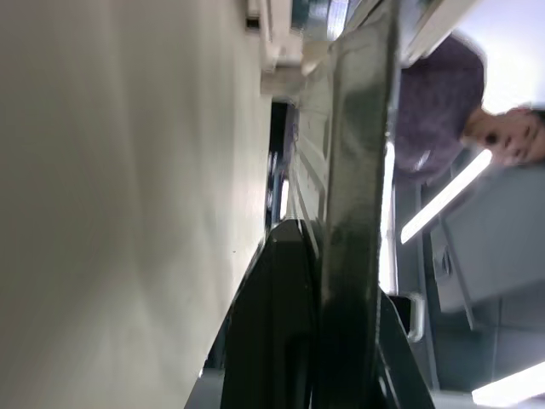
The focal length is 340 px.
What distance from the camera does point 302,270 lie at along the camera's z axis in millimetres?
67

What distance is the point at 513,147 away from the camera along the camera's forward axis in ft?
2.99

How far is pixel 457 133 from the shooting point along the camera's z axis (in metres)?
0.95

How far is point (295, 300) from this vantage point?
6.2 cm

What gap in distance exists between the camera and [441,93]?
0.91 metres
